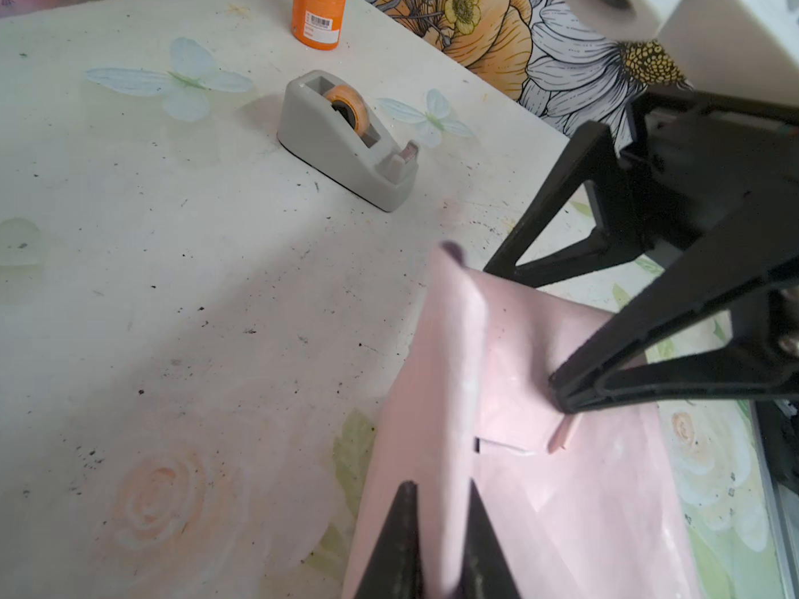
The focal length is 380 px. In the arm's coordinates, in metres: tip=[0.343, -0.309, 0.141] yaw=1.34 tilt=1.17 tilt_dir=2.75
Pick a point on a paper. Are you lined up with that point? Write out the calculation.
Paper: at (586, 518)
Spot straight below the gripper: (344, 561)
Gap right in the image ≈ 0.049 m
Gap up in the image ≈ 0.001 m
Image right, in the arm's axes = (cos(yaw), sin(yaw)) = (cos(1.34), sin(1.34)) = (0.229, 0.973)
Image up, in the arm's axes = (-sin(yaw), cos(yaw)) = (-0.973, 0.229)
Move = gap right × image right + gap up × image up = 0.049 × (0.229, 0.973) + 0.001 × (-0.973, 0.229) = (0.010, 0.048) m
New position = tip + move = (0.343, -0.309) + (0.010, 0.048) = (0.353, -0.261) m
Length of the move = √(0.010² + 0.048²) = 0.049 m
Lined up (within 0.02 m)? 0.049 ≥ 0.02, so no
